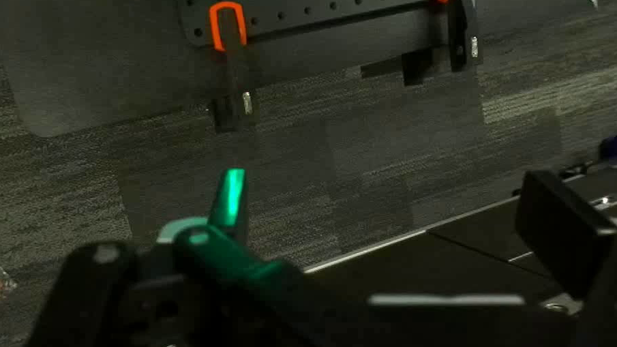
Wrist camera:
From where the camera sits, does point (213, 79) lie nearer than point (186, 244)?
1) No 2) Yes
1
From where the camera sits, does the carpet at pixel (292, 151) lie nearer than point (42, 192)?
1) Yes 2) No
2
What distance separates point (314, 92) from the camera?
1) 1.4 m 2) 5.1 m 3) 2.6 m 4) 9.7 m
1
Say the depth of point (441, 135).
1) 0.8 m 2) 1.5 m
2
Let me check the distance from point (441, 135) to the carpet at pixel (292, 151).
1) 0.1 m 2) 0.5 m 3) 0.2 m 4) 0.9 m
2
